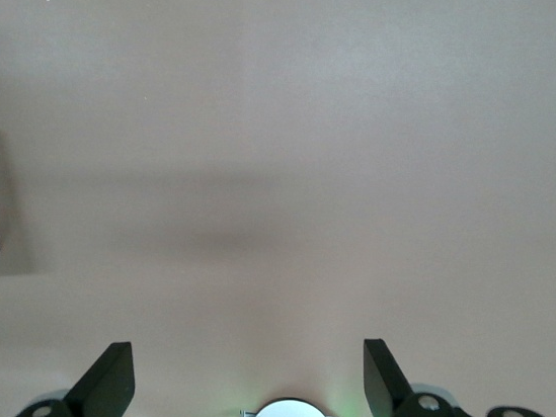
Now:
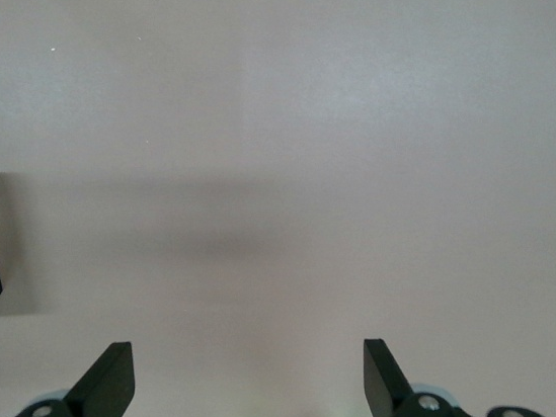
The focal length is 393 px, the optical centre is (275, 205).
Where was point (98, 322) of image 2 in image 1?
[96, 283]
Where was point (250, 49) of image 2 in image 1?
[252, 1]
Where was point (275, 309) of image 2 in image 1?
[274, 272]
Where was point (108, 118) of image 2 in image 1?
[106, 74]
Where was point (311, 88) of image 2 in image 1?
[315, 44]
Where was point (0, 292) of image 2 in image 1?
out of view
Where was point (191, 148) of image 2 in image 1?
[191, 105]
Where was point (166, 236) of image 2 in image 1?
[164, 196]
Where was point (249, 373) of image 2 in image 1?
[247, 337]
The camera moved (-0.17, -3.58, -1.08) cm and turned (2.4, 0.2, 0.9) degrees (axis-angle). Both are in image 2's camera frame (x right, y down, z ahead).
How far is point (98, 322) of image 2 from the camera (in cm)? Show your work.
Match in image 1: (96, 283)
Lens distortion: small
Without the rotation = (96, 283) rotated by (-2.4, -0.2, -0.9) degrees = (94, 303)
Disparity in y = 303 - 322 = -19 px
Pixels from centre = 303 - 205 = 98 px
Depth = (focal length * move down - pixels from centre * move ahead) / disparity = (393 * (-3.58) - 98 * (-1.08)) / (-19) = (-1406.94 - (-105.84)) / (-19) = -1301.1 / (-19) = 68.5 cm
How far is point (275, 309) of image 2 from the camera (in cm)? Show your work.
Match in image 1: (274, 272)
Lens distortion: small
Without the rotation = (274, 272) rotated by (-2.4, -0.2, -0.9) degrees = (274, 289)
Disparity in y = 289 - 309 = -20 px
Pixels from centre = 289 - 205 = 84 px
Depth = (focal length * move down - pixels from centre * move ahead) / disparity = (393 * (-3.58) - 84 * (-1.08)) / (-20) = (-1406.94 - (-90.72)) / (-20) = -1316.22 / (-20) = 65.8 cm
